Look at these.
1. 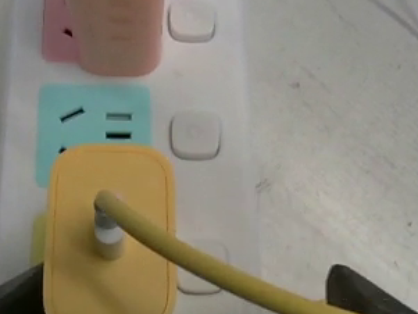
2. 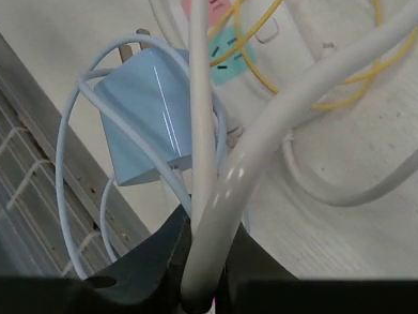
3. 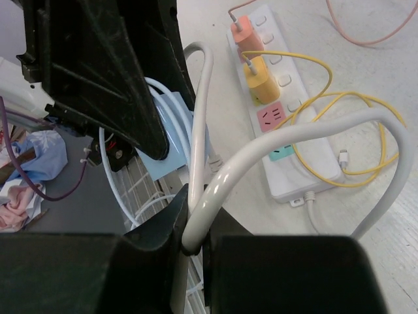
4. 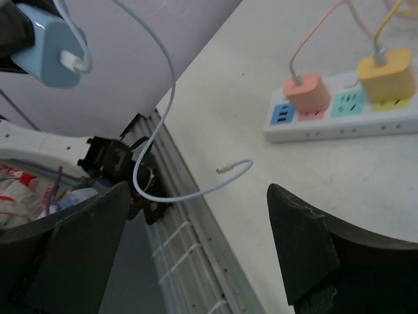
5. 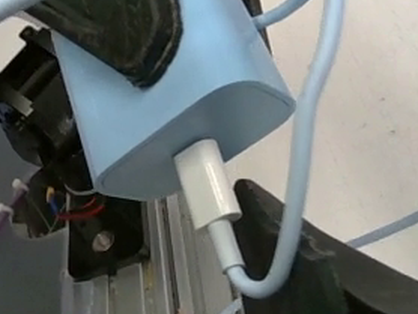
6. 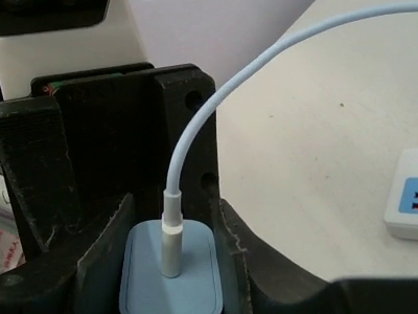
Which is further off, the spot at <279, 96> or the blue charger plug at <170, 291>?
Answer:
The spot at <279, 96>.
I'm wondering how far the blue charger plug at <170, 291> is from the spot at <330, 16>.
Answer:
~63 cm.
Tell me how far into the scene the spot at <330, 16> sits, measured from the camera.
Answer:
~65 cm.
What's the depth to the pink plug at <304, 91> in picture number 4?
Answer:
~29 cm.
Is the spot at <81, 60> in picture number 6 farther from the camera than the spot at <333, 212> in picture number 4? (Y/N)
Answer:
N.
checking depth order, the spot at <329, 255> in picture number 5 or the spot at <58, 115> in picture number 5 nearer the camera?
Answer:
The spot at <329, 255> in picture number 5.
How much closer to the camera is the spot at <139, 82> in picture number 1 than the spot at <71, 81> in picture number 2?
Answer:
22 cm.
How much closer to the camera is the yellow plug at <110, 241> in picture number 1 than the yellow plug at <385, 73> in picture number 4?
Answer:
13 cm.
